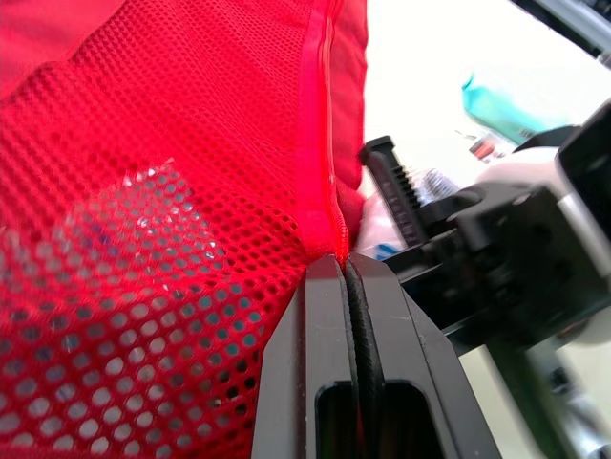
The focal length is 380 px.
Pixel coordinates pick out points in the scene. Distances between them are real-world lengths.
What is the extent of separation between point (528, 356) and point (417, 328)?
0.059 metres

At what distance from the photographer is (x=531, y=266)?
10.4 cm

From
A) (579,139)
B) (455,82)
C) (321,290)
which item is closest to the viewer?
(321,290)

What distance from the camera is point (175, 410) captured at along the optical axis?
0.082 meters

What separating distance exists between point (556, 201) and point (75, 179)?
0.135 m

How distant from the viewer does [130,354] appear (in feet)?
0.272

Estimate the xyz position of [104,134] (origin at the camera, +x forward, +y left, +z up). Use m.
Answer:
(0.121, 0.065, 0.031)

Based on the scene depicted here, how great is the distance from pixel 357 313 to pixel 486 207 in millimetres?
60

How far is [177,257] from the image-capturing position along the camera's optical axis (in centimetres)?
10.1

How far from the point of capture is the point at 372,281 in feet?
0.255

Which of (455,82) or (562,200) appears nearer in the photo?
(562,200)

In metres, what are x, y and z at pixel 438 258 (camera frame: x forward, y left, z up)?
(0.117, -0.041, -0.009)

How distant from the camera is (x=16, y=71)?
12.4cm

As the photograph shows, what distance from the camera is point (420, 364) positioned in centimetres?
6.0

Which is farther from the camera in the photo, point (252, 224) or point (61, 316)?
point (252, 224)

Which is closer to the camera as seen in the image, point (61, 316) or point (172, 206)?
point (61, 316)

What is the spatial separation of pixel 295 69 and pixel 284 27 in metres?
0.040

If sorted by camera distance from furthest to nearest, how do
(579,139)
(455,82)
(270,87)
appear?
(455,82)
(270,87)
(579,139)

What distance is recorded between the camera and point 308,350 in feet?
0.207

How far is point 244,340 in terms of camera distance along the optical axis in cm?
8.9

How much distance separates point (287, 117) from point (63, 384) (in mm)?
116

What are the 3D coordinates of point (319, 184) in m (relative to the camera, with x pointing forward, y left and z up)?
(0.127, -0.004, 0.015)
